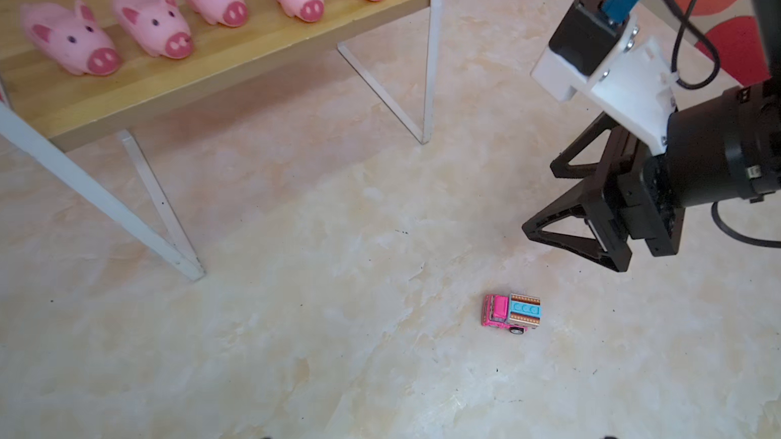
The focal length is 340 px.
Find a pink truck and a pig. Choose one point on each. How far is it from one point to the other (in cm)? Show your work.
Pink truck: pixel (511, 312), depth ≈ 30.9 cm
Pig: pixel (69, 36), depth ≈ 19.2 cm
Offset in the image plane ≈ 32.0 cm
Depth offset = 30.9 - 19.2 = 11.7 cm
Straight-line distance = sqrt(offset in the image plane^2 + depth offset^2) = sqrt(32.0^2 + 11.7^2) = 34.1 cm
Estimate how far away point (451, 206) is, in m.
0.391
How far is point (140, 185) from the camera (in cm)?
36.7
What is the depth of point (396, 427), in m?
0.289
